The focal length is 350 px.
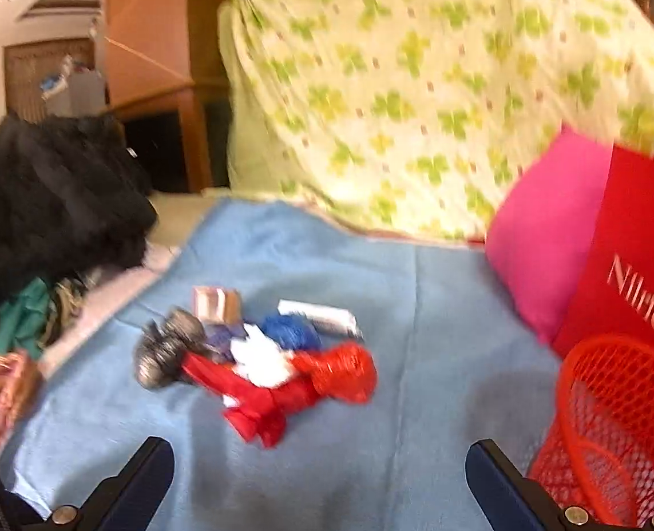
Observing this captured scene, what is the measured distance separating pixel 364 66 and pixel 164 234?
29.70 inches

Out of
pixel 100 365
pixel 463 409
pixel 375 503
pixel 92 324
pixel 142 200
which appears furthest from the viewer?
pixel 142 200

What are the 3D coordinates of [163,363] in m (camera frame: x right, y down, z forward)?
(-0.200, 0.112, 0.384)

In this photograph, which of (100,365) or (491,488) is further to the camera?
(100,365)

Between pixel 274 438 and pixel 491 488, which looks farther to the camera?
pixel 274 438

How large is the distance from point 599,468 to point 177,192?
1.270 meters

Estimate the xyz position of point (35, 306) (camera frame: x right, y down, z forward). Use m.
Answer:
(-0.549, 0.044, 0.495)

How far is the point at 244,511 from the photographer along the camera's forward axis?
249 mm

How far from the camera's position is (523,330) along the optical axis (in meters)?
0.488

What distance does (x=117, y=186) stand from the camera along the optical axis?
763 millimetres

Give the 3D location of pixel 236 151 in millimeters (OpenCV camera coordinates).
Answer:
(-307, -408, 1160)

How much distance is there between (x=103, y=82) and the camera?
3.515m

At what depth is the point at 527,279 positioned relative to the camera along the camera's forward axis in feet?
1.658

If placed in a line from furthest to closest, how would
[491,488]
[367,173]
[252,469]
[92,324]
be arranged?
[367,173] → [92,324] → [252,469] → [491,488]

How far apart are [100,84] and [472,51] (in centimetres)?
459.3

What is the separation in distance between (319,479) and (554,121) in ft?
2.794

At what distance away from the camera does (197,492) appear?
10.32 inches

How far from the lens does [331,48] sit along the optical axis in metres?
0.953

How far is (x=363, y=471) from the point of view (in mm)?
287

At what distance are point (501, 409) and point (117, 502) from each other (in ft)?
1.325

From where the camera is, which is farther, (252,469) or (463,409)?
(463,409)

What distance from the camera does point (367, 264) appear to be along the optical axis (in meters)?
0.691

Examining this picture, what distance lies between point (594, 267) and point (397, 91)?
2.634 ft
